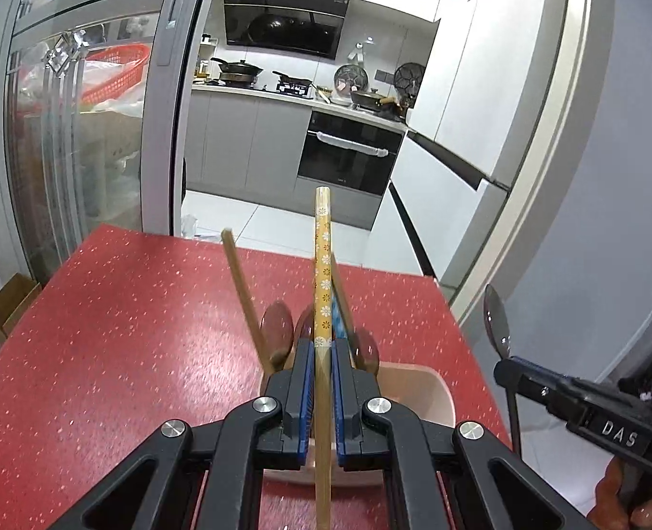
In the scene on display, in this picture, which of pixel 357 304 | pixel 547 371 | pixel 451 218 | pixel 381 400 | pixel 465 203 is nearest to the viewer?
pixel 381 400

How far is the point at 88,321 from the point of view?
0.319 metres

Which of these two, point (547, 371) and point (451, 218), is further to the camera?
point (451, 218)

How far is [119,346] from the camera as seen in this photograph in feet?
1.018

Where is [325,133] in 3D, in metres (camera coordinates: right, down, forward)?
(-0.003, -0.821, 1.731)

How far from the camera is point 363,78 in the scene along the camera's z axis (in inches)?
75.38

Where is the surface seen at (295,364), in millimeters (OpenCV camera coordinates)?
(-11, 35, 101)

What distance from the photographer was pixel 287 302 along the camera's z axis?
18.53 inches

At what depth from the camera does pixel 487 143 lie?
0.559 m

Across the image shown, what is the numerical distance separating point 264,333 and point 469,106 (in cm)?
79.2

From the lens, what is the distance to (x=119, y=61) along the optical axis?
475mm

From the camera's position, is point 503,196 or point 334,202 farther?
point 334,202

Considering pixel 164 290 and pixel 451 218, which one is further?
pixel 451 218

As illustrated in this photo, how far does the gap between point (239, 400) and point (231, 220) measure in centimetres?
160.1

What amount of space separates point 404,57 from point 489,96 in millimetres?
1744

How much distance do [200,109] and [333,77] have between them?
101.9 centimetres

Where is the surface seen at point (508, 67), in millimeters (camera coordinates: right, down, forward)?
(412, -448, 465)

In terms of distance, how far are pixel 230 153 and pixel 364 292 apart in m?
1.679

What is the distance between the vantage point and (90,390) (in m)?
0.244

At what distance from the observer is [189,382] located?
0.307 metres

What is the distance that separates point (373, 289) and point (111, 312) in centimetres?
45.9

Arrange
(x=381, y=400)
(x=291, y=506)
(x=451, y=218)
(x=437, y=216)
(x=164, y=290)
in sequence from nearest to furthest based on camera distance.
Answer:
(x=381, y=400) < (x=291, y=506) < (x=164, y=290) < (x=451, y=218) < (x=437, y=216)

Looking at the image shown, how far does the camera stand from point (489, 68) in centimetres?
54.7
